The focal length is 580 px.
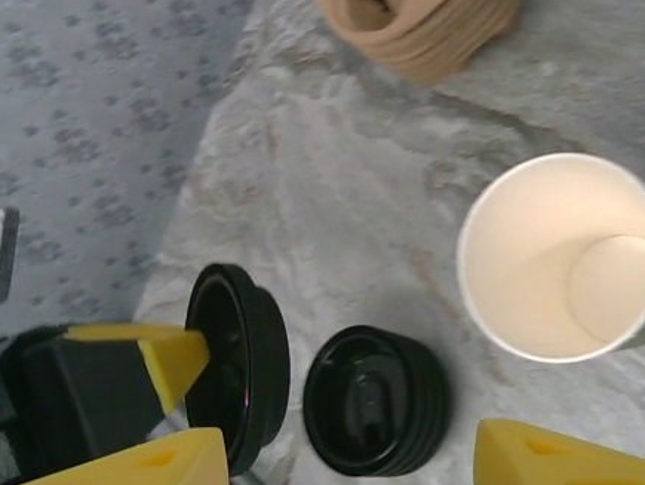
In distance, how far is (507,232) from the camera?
11.03 inches

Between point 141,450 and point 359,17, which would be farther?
point 359,17

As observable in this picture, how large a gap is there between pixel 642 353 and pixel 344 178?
0.845 feet

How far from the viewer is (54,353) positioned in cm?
24.2

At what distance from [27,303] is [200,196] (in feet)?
0.74

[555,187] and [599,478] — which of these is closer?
[599,478]

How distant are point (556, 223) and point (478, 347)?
0.11 metres

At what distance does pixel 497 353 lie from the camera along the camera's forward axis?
360 mm

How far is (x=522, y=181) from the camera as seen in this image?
26.1cm

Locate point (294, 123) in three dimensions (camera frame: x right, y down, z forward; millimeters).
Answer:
(-26, -110, 534)

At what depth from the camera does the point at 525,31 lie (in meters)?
0.39

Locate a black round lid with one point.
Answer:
(237, 364)

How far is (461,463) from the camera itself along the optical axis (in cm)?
36.1

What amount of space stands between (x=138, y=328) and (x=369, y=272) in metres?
0.20

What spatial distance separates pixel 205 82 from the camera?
2.260ft

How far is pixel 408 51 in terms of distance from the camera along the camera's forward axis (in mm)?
346

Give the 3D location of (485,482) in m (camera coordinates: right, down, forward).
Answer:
(0.025, 0.037, 0.088)

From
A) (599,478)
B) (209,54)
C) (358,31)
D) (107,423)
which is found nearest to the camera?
(599,478)
